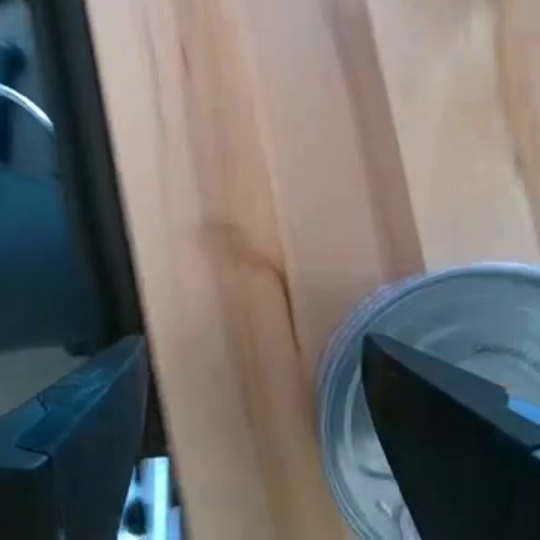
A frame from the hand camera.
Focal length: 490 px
**With 10 millimetres more along my pointing direction, would I still be short of the albacore tuna can?**
Yes.

**How much lateral travel brings the tool tip in line with the albacore tuna can?**
64 millimetres right.

